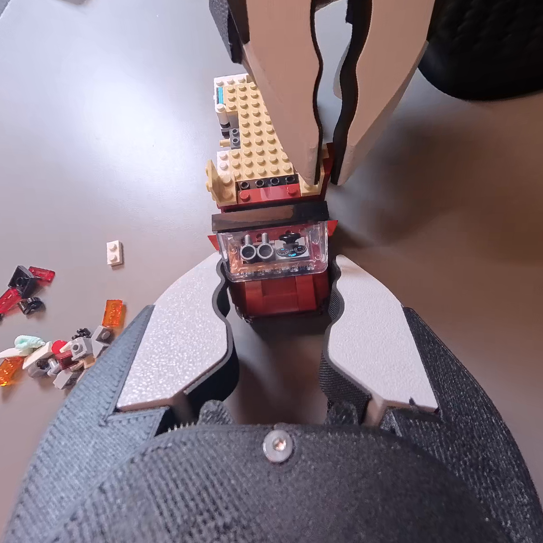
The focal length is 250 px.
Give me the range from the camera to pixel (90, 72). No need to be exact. About 0.23m
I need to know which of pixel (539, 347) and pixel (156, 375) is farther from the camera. Pixel (539, 347)
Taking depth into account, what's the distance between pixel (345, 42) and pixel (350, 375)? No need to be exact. About 0.27m
